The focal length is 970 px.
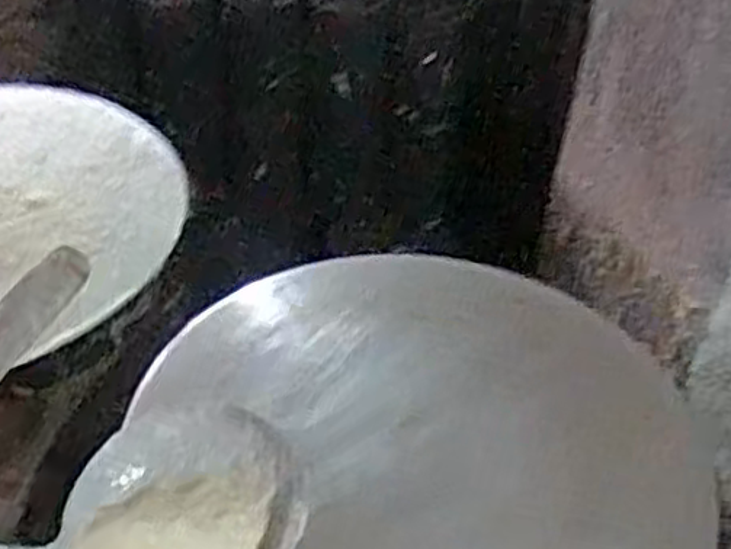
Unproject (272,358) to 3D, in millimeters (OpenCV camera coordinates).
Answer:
(-68, 61, 712)

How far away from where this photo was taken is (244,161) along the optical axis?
130.3cm

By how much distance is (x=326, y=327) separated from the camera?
0.742m

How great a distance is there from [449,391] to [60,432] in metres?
0.305

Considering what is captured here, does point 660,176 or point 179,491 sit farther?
point 660,176

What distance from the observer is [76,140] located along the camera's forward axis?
0.883 metres

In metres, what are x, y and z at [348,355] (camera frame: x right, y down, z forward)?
(-0.013, 0.059, 0.713)

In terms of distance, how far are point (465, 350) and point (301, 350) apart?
121 millimetres

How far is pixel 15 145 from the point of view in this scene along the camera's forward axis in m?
0.876

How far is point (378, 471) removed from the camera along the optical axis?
2.029 ft

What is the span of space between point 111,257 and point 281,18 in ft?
1.574

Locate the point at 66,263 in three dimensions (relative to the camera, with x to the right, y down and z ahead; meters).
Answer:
(-0.164, -0.006, 0.533)

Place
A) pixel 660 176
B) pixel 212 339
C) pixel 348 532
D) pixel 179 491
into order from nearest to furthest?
pixel 179 491, pixel 348 532, pixel 212 339, pixel 660 176

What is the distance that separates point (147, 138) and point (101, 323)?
0.229m

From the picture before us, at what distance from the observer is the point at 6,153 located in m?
0.865

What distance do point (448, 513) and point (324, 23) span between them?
0.699m

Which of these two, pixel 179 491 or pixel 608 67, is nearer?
pixel 179 491

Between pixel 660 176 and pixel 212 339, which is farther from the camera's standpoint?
pixel 660 176

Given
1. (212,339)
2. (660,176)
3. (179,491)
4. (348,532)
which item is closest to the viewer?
(179,491)

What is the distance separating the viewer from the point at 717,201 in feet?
2.449

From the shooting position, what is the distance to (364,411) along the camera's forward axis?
2.180 feet

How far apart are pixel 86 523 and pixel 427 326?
1.237ft

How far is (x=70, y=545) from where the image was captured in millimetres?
383
